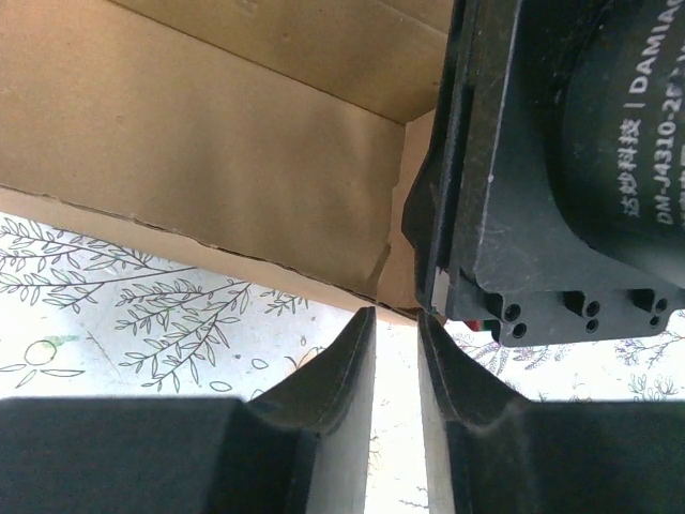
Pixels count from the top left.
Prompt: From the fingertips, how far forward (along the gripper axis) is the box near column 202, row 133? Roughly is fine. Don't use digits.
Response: seven centimetres

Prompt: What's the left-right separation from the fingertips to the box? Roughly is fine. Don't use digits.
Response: left: eight centimetres

